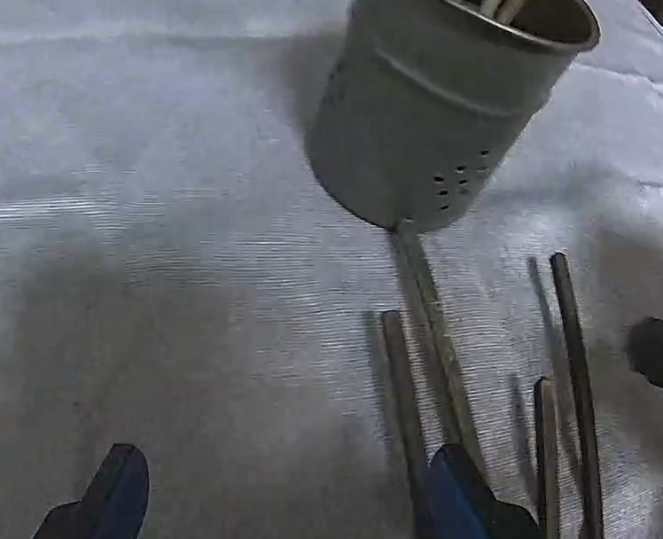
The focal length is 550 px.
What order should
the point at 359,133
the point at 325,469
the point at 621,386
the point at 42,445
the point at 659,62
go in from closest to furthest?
the point at 42,445 → the point at 325,469 → the point at 359,133 → the point at 621,386 → the point at 659,62

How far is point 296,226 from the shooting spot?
0.199m

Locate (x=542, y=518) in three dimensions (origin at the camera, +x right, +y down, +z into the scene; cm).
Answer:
(7.3, 8.2, 16.2)

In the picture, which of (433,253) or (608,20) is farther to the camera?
(608,20)

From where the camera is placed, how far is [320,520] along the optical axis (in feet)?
0.483

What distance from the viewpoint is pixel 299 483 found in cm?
15.1

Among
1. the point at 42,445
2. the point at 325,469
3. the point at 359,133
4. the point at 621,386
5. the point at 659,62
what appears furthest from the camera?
the point at 659,62

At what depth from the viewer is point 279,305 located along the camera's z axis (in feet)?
0.590

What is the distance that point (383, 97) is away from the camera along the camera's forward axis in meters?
0.166

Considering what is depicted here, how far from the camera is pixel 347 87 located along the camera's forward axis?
0.176 m

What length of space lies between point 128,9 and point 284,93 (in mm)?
100

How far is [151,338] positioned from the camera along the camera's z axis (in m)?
0.162

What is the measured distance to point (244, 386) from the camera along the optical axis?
16.2cm

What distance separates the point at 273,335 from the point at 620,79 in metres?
0.342

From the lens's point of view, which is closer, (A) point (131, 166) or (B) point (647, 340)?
(B) point (647, 340)

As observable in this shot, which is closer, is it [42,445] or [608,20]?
[42,445]

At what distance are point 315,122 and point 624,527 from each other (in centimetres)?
19.9

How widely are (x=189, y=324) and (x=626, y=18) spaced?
1.687 feet

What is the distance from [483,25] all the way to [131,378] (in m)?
0.142

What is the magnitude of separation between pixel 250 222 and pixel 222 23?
0.417 feet

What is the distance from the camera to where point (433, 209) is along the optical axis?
0.199m

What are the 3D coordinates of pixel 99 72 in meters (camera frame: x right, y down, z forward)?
(-0.101, -0.090, 0.216)

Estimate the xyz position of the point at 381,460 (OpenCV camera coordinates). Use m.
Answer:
(0.016, 0.059, 0.162)
